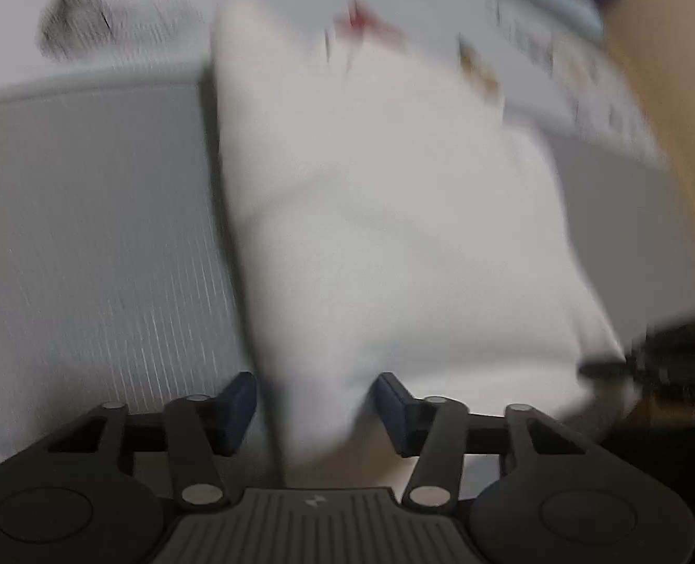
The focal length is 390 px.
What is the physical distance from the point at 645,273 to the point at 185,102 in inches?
23.48

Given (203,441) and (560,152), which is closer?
(203,441)

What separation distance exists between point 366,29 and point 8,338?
0.364 m

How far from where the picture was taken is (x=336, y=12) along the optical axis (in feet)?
0.976

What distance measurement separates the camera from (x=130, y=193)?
174 mm

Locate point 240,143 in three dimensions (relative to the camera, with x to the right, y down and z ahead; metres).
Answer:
(-0.052, -0.069, 0.179)

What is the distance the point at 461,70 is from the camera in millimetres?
355

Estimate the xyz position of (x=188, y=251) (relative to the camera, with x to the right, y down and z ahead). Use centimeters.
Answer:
(-7.8, -1.5, 18.0)

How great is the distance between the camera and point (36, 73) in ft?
0.523

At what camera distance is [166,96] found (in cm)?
19.8

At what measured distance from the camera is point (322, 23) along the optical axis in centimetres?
28.3

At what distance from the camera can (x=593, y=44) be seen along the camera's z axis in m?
0.847

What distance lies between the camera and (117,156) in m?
0.175

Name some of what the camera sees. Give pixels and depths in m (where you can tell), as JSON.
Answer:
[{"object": "grey bedspread", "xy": [68, 253], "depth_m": 0.151}, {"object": "white garment", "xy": [381, 232]}]

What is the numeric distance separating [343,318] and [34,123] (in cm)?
20.7

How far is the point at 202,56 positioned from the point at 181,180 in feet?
0.343

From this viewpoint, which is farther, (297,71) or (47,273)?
(297,71)

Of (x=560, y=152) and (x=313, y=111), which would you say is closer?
(x=313, y=111)
